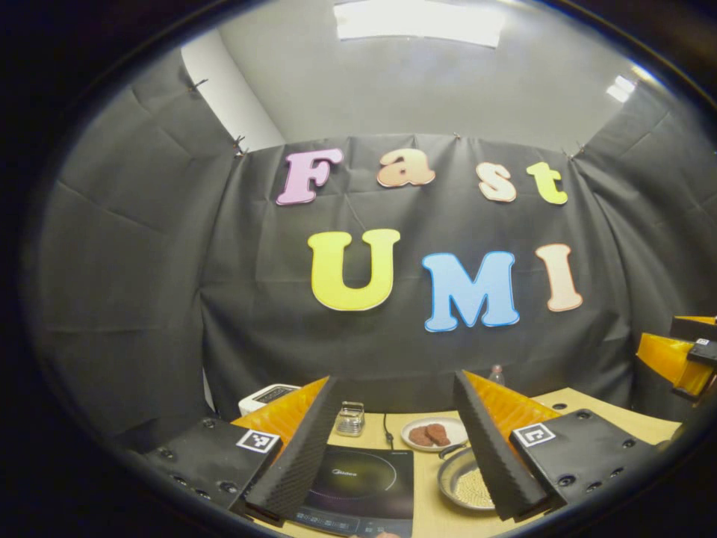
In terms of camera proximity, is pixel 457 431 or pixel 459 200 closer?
pixel 457 431

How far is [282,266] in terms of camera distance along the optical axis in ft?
2.954

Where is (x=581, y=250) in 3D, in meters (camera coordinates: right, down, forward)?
(1.001, -0.104, 0.726)

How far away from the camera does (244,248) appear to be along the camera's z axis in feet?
3.082

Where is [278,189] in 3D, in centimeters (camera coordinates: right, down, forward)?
(-38.5, -42.3, 103.2)

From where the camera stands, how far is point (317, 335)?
0.820 metres

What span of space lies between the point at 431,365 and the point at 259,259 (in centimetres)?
80.0

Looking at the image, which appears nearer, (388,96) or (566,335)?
(566,335)

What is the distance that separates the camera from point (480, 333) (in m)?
0.736

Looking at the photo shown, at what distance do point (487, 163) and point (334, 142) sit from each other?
808 mm

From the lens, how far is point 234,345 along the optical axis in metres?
0.835

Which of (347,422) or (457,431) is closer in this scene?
(457,431)

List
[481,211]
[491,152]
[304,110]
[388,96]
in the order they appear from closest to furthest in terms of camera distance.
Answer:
1. [481,211]
2. [491,152]
3. [388,96]
4. [304,110]

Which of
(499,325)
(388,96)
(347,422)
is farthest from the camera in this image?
(388,96)

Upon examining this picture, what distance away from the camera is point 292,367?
80.5 centimetres

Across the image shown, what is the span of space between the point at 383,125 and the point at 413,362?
2.713 meters

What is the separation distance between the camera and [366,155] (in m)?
1.053

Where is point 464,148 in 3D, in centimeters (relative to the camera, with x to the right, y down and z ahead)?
(53.0, -72.2, 100.3)

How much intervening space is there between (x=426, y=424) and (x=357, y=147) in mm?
1384

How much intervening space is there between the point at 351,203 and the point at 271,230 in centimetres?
36.0

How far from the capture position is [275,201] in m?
1.006

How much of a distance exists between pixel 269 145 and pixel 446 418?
9.980 feet

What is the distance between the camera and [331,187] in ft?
3.291
